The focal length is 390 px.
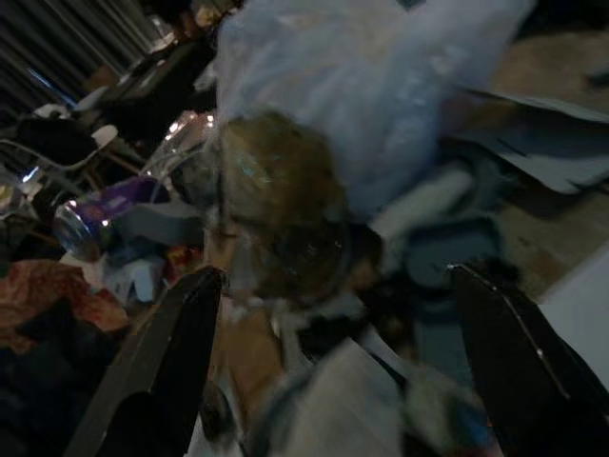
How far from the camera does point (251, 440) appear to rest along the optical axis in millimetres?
191

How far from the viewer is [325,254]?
0.243 meters

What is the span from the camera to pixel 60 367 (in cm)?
26.7

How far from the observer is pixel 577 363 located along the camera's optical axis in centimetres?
7.1

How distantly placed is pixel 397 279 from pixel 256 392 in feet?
0.325

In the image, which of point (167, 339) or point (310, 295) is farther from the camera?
point (310, 295)

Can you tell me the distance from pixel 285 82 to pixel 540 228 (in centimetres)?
15.5

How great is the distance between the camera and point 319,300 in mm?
232

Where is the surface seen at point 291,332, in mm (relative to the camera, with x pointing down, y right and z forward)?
(60, -12, 224)

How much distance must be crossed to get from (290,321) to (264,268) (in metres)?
0.044

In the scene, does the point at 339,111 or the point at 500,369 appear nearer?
the point at 500,369

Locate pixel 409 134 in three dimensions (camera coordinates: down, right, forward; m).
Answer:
(-0.055, 0.057, 0.226)

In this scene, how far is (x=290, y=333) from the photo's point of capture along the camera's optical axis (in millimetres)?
224

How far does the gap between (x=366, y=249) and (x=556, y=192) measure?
10.6 centimetres

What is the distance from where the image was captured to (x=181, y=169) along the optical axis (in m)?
0.407

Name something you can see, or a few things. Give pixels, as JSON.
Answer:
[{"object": "brownish clear bag", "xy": [281, 204]}]

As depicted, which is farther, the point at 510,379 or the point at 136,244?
the point at 136,244

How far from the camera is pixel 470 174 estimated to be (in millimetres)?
232
